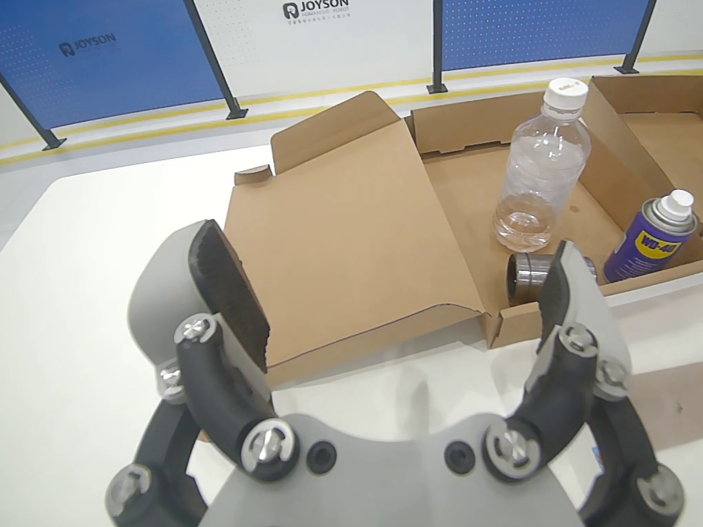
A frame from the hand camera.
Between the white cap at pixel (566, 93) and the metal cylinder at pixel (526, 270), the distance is 6 inches.
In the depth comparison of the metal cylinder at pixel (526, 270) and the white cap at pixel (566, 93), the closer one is the white cap.
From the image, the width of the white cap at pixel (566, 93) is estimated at 1 inch.
